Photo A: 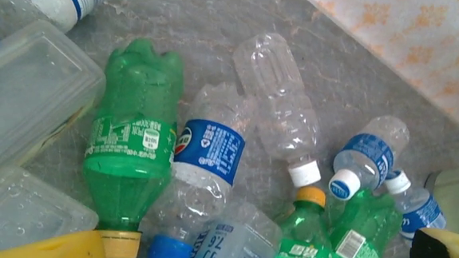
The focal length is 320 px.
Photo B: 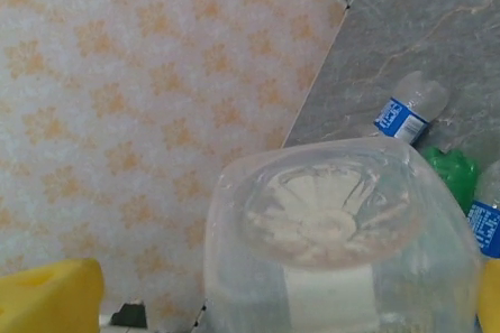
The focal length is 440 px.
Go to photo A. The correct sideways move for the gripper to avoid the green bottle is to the right.
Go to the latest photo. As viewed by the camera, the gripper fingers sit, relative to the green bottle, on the left.
